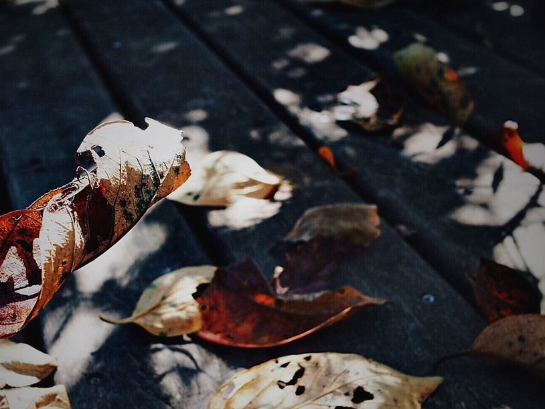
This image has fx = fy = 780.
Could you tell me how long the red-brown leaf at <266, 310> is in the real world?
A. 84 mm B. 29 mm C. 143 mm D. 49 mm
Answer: A. 84 mm
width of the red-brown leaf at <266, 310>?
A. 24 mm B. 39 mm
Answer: B. 39 mm
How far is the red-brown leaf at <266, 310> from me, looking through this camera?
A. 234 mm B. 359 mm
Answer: B. 359 mm
